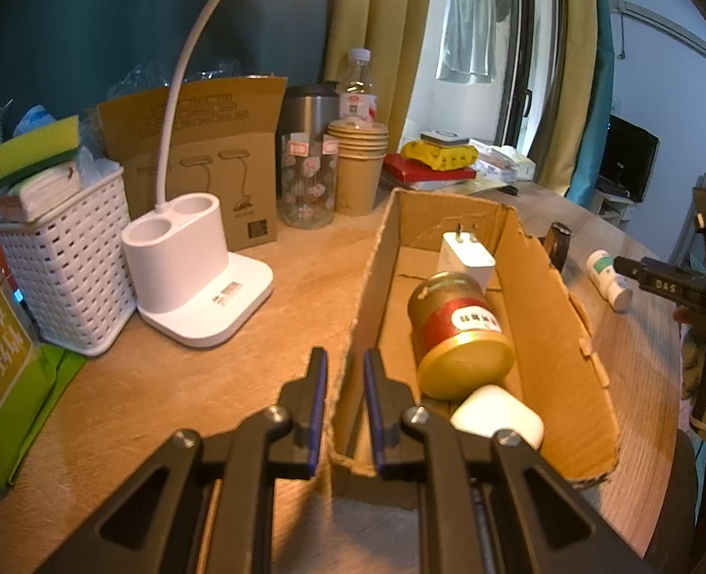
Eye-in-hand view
[request] The long cardboard box at x=559, y=339 closer than the white charger plug at x=465, y=259?
[reply] yes
[request] For the white rounded case at x=496, y=417 and the cardboard carton at x=204, y=164, whose distance to the camera is larger?
[reply] the cardboard carton
[request] Is the surface at x=402, y=164 or is the gold-lidded red jar at x=460, y=339 the farther one from the camera?
[reply] the surface at x=402, y=164
[request] Distance of the surface at x=501, y=395 from camera < 30 cm?
[reply] yes
[request] quick q: the surface at x=235, y=168 under 10 cm from the cam?
[reply] no
[request] depth from camera for the surface at x=357, y=535
Measure in centimeters. Round it.
[reply] 11 cm
[request] Need depth of the surface at x=540, y=96 from the camera. Measure in centimeters. Round it.
[reply] 102 cm
[request] How far is the surface at x=550, y=235 from where the picture was taken in centimeters? Round it.
[reply] 28 cm
